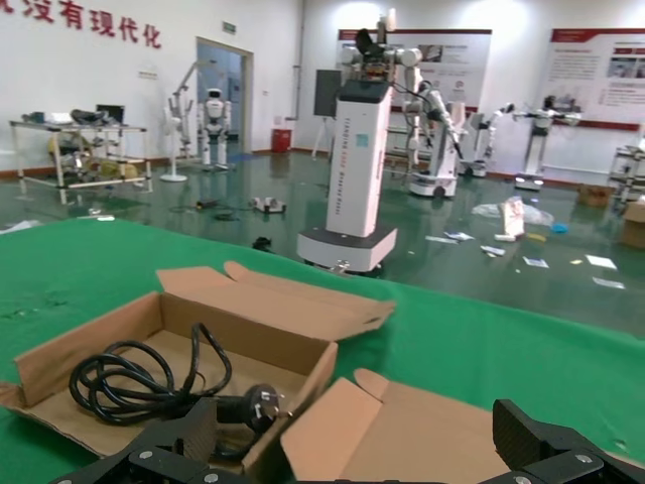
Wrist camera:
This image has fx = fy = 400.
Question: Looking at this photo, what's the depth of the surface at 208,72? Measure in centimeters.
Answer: It's 614.8 centimeters away.

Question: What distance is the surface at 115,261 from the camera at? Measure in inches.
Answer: Depth: 28.2 inches.

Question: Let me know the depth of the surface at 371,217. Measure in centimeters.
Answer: 262.1 centimeters or so.

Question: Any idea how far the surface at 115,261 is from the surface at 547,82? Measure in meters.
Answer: I'd say 6.729 meters.

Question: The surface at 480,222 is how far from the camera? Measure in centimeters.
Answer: 433.7 centimeters or so.

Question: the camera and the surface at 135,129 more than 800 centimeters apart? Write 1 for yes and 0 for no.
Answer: 0

